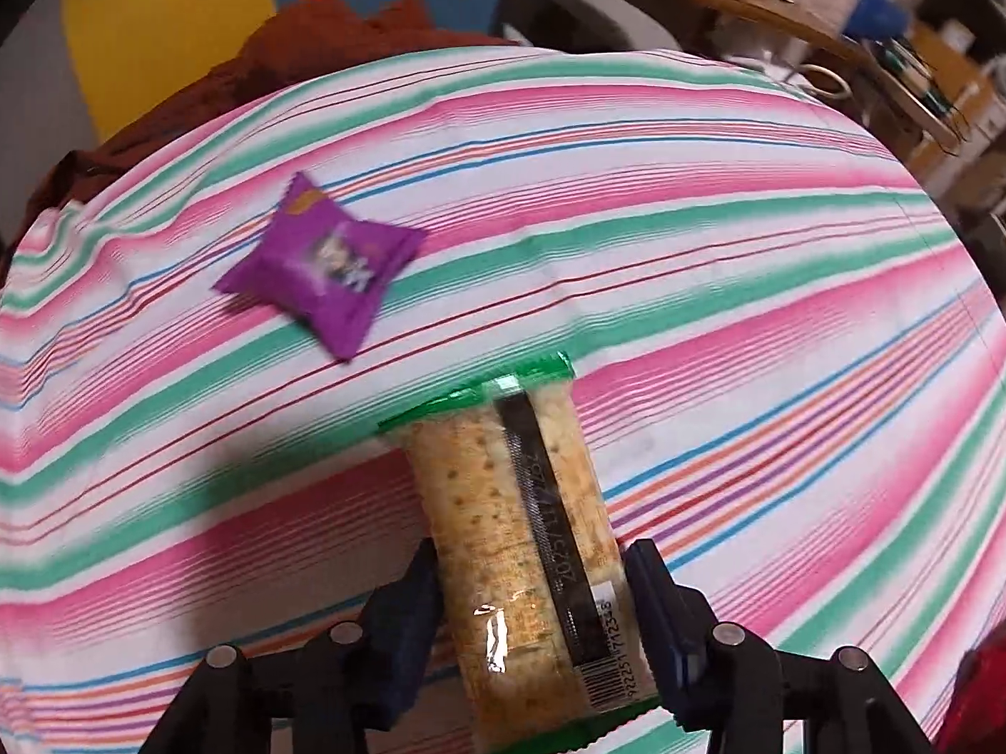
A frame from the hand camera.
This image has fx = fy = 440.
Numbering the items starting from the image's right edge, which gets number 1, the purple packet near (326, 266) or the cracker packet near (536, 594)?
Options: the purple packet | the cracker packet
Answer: the cracker packet
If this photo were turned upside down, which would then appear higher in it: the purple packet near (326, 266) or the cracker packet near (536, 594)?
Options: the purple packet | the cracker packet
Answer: the cracker packet
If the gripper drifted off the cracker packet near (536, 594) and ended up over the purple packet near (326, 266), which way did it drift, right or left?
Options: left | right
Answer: left
